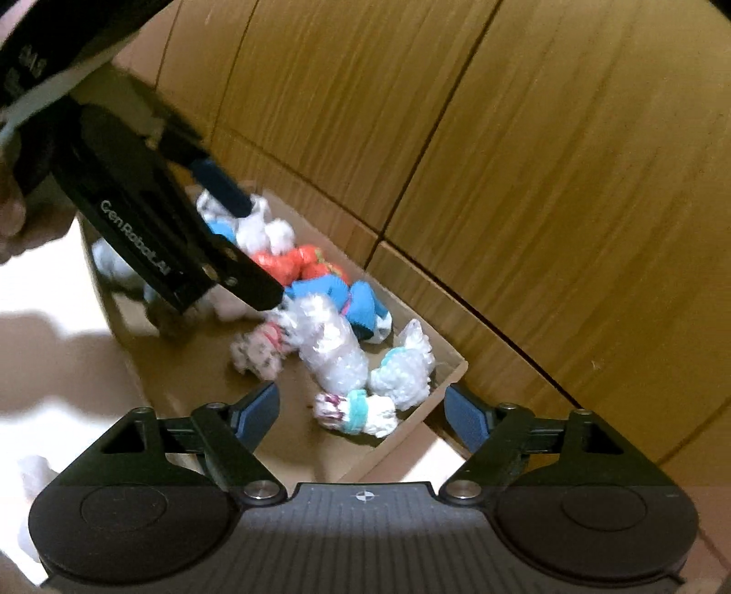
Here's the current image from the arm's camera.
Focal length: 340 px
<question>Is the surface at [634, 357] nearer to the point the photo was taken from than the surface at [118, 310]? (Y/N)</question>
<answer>Y.</answer>
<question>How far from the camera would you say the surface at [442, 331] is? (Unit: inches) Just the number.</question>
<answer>11</answer>
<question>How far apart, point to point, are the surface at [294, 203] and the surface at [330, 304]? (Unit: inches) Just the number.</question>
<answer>6</answer>
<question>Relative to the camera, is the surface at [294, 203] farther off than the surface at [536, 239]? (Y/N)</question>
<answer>Y.</answer>
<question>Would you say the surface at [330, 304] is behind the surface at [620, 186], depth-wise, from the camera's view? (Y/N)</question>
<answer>Y.</answer>
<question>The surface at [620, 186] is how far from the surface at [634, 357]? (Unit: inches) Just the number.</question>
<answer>4</answer>
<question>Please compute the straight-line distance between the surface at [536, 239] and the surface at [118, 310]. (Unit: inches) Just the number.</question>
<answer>12</answer>
